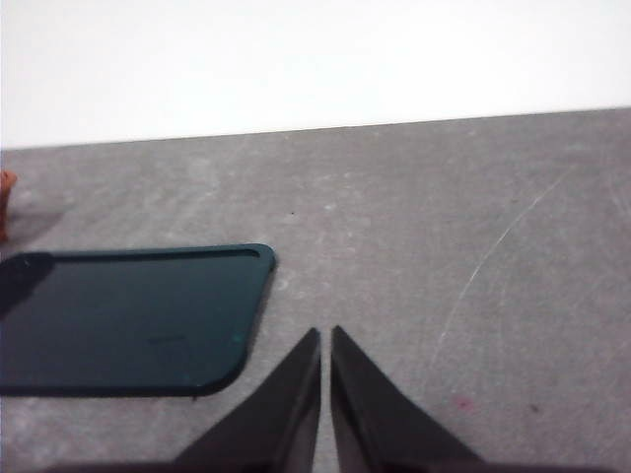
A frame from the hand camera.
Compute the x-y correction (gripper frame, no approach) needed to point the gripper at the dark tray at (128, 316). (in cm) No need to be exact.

15 to the left, 11 down

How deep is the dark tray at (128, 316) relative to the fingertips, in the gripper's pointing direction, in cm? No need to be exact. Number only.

19

